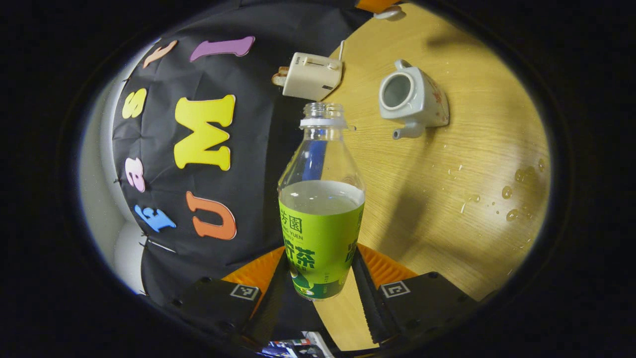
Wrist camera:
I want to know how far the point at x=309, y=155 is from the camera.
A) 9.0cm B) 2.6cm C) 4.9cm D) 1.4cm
A)
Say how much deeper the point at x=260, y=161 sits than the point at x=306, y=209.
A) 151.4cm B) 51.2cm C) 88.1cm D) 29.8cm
B)
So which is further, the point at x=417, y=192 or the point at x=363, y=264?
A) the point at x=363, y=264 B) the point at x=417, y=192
B)
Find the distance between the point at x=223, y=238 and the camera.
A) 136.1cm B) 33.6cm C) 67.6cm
C)
